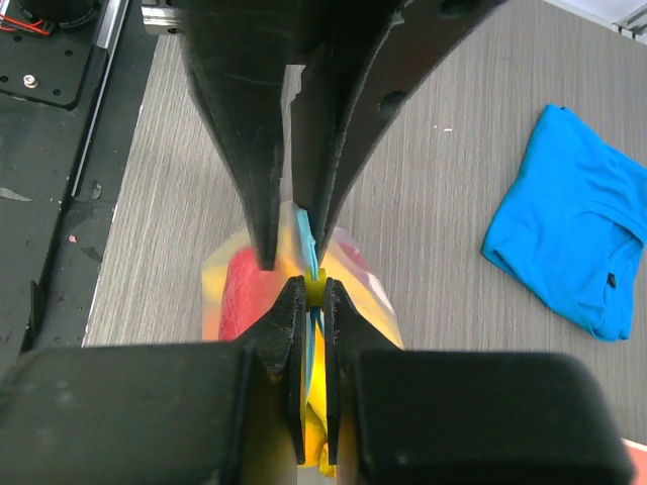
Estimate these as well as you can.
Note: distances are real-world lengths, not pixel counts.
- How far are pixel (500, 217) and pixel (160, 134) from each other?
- They're about 15.0 inches apart.
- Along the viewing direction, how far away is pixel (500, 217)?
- It's roughly 18.2 inches from the lens.
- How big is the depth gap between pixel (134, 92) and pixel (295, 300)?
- Around 10.2 inches, I think.
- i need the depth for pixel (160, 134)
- 14.8 inches from the camera.
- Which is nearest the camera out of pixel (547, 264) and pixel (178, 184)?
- Pixel (178, 184) sits closer.
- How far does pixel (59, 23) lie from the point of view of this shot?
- 13.8 inches from the camera.
